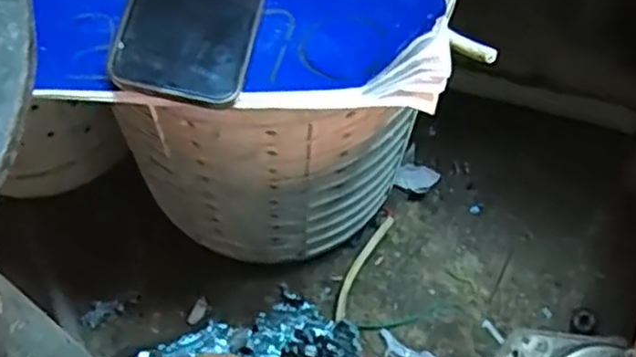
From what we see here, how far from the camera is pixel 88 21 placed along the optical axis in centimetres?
43.0

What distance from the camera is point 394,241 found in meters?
0.780

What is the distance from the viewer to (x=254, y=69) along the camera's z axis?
42.3cm

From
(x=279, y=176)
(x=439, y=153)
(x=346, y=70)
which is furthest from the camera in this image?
(x=439, y=153)

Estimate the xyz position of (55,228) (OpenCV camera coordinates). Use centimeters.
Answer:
(-29.6, 5.6, 79.1)

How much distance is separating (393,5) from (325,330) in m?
0.336

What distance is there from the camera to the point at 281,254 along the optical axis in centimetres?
69.0

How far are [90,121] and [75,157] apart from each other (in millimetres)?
45

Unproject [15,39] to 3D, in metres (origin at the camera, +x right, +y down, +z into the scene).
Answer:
(-0.085, -0.039, 0.196)

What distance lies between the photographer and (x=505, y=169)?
32.83 inches

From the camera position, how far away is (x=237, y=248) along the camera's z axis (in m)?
0.666

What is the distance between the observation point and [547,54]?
0.738 meters

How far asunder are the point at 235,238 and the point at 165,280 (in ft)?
0.549

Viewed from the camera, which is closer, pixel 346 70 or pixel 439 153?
pixel 346 70

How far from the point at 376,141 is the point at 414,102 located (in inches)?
5.14

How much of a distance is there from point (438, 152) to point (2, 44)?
67.5 cm

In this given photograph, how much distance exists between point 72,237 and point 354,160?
0.409 meters

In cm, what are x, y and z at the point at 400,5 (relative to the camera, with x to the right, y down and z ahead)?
(5.1, -10.9, 45.4)

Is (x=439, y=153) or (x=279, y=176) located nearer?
(x=279, y=176)

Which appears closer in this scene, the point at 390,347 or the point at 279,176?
the point at 279,176

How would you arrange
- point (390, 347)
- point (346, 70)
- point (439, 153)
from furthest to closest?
point (439, 153) > point (390, 347) > point (346, 70)

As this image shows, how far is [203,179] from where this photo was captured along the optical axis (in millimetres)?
558

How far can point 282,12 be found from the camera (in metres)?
0.444
